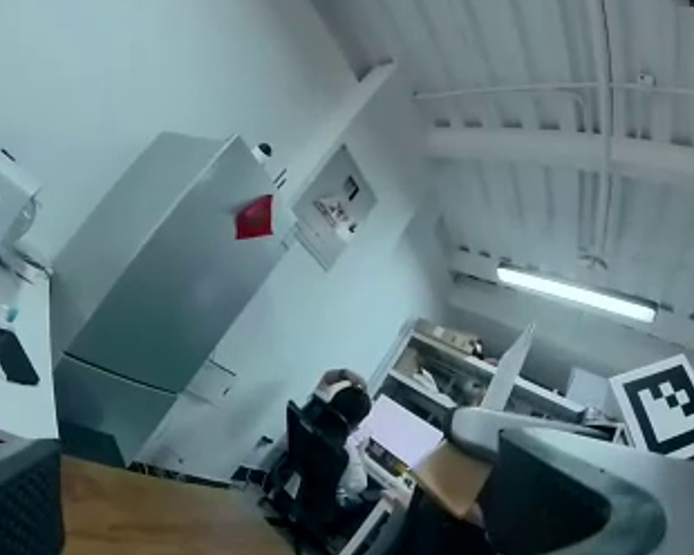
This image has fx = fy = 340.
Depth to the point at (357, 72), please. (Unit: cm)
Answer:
About 203 centimetres from the camera.
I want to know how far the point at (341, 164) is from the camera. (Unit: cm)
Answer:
Around 190 centimetres.
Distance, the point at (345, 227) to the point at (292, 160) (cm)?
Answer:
roughly 52 centimetres
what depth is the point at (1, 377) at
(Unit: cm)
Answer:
35 centimetres or so.
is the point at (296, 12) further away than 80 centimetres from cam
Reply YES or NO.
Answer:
YES
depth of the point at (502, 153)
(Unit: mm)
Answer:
The camera is 2088 millimetres from the point at (502, 153).
